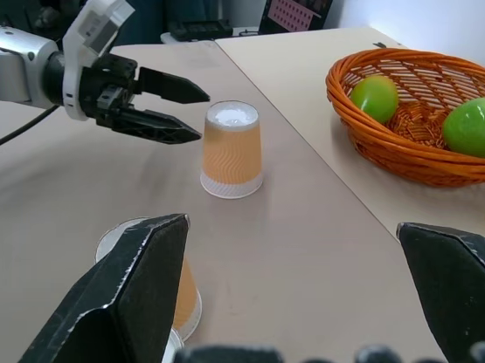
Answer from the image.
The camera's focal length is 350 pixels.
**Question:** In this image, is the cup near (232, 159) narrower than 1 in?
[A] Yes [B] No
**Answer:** [B] No

